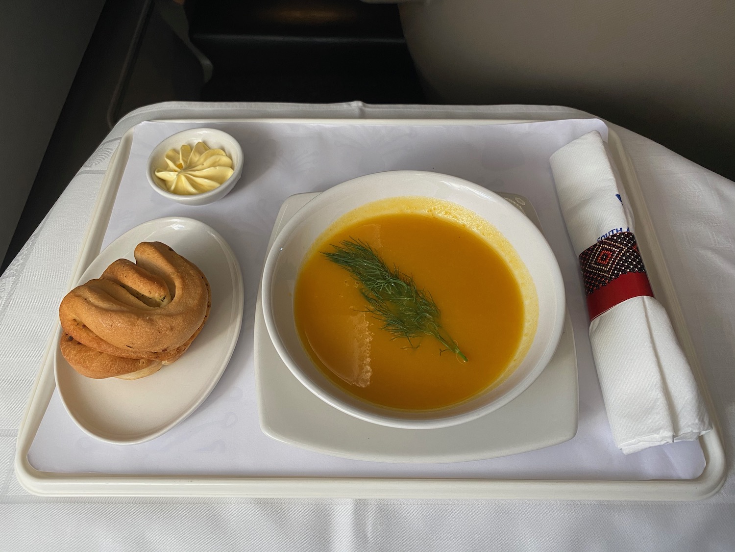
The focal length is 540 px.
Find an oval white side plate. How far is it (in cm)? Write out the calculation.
Pixel: (176, 378)
Opposite edges: (111, 442), (217, 235)
Span in pixels = sqrt((217 - 111)^2 + (442 - 235)^2) = 233 px
Actual span ≈ 13.6 cm
Distance = focal length * actual span / span in pixels = 540 * 13.6 / 233 = 31.5 cm
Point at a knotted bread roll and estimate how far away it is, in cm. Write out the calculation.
Pixel: (135, 315)
Opposite edges: (64, 357), (203, 274)
Span in pixels = sqrt((203 - 64)^2 + (357 - 274)^2) = 162 px
Actual span ≈ 8.9 cm
Distance = focal length * actual span / span in pixels = 540 * 8.9 / 162 = 29.7 cm
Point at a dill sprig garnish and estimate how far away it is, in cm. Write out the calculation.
Pixel: (392, 295)
Opposite edges: (333, 245), (465, 361)
Span in pixels = sqrt((465 - 333)^2 + (361 - 245)^2) = 176 px
Actual span ≈ 10.6 cm
Distance = focal length * actual span / span in pixels = 540 * 10.6 / 176 = 32.5 cm
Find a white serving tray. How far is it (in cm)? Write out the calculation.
Pixel: (370, 485)
Opposite edges: (25, 413), (709, 397)
Span in pixels = sqrt((709 - 25)^2 + (413 - 397)^2) = 684 px
Actual span ≈ 37.1 cm
Distance = focal length * actual span / span in pixels = 540 * 37.1 / 684 = 29.3 cm
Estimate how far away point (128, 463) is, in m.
0.299
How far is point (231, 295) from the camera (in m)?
0.343
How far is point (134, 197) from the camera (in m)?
0.392
